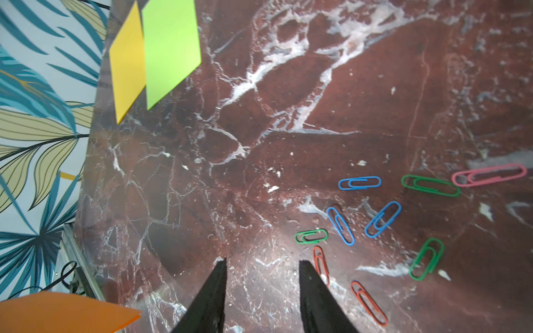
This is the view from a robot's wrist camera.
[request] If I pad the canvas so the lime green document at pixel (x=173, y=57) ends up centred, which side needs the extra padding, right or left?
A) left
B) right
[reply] A)
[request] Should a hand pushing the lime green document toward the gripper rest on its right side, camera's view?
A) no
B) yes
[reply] A)
